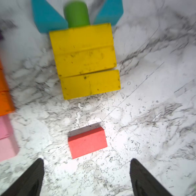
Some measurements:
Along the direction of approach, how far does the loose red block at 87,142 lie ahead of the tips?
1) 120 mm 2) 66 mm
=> 2
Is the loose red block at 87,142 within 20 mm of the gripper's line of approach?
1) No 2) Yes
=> 1
